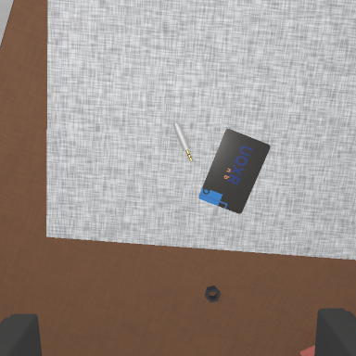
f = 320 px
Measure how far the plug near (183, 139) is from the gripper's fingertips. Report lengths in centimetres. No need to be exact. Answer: Approximately 26 centimetres
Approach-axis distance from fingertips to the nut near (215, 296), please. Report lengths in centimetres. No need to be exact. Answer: Approximately 26 centimetres
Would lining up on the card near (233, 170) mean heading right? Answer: Yes
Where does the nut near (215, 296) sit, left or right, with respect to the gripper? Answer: Right
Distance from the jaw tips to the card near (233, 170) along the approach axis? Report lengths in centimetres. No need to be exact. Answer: Approximately 26 centimetres
